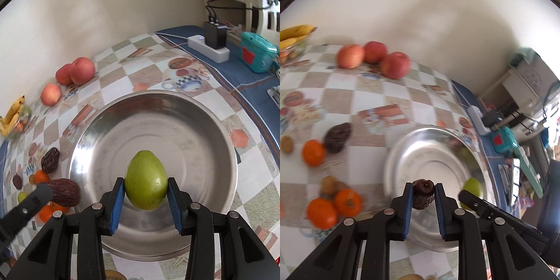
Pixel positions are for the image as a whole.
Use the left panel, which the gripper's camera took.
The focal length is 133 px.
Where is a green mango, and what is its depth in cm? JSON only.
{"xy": [146, 180], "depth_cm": 10.5}
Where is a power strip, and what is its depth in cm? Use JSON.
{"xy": [208, 49], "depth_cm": 22.4}
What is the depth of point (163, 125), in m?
0.20
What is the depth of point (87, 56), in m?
0.38
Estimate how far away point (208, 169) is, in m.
0.16
